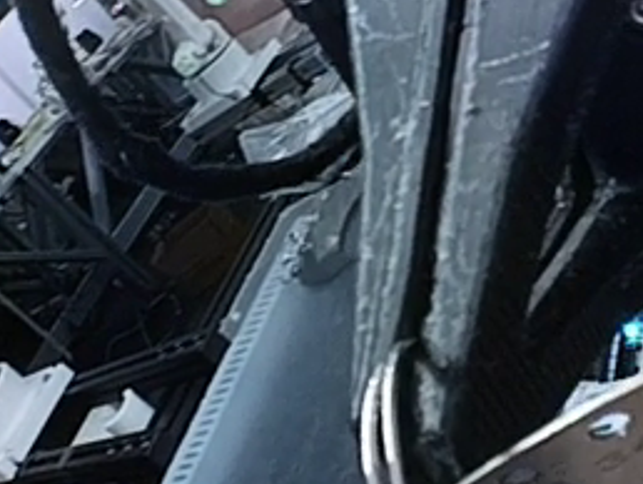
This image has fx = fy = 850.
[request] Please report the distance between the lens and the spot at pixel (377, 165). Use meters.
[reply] 0.099 m.
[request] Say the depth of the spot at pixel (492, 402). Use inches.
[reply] 3.4 in.
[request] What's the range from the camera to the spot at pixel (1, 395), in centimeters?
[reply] 88.4 cm.
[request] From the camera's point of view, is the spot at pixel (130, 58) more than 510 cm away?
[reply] No.
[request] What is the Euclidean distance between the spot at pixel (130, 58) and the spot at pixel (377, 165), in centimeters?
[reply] 385.1 cm.
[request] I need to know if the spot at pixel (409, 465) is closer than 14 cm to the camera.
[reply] Yes.
